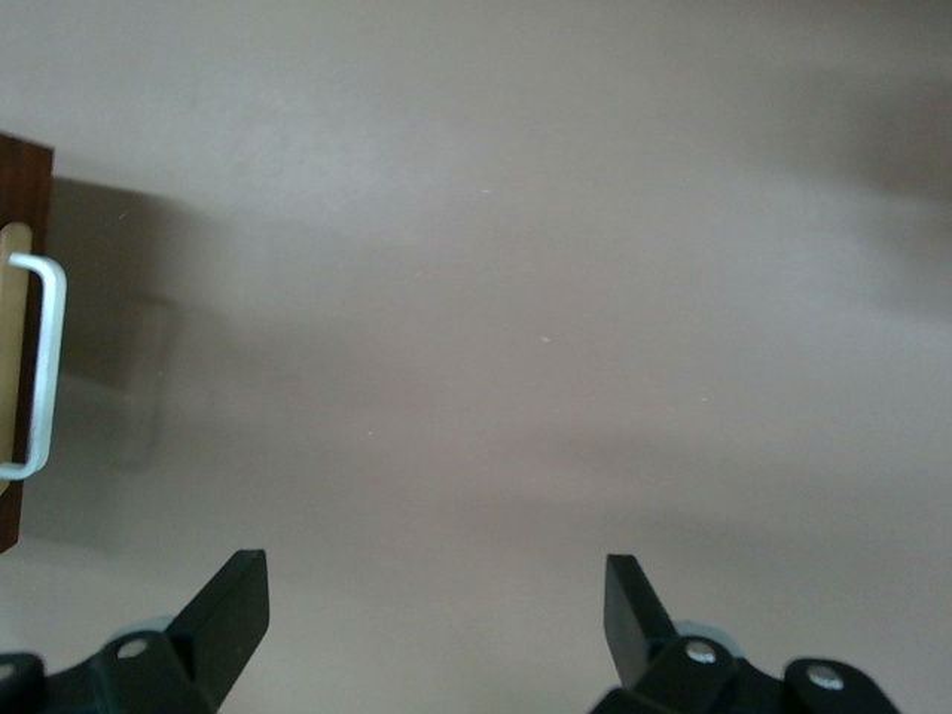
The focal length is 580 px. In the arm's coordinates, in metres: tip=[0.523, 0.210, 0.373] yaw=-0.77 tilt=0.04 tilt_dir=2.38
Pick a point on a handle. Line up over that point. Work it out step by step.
Handle: at (45, 365)
Going straight down, the gripper lands at: (480, 376)
Gap right in the picture ≈ -0.310 m
Gap up in the picture ≈ 0.028 m
Picture right, in the arm's axes = (cos(yaw), sin(yaw)) = (cos(-0.77), sin(-0.77)) = (0.718, -0.696)
Picture up, in the arm's axes = (-sin(yaw), cos(yaw)) = (0.696, 0.718)
Move = gap right × picture right + gap up × picture up = -0.310 × (0.718, -0.696) + 0.028 × (0.696, 0.718) = (-0.203, 0.236) m
Goal = tip + move = (0.523, 0.210) + (-0.203, 0.236) = (0.320, 0.446) m
Length of the move = √((-0.203)² + 0.236²) = 0.311 m
Lined up to begin with (within 0.02 m)? 0.311 ≥ 0.02, so no
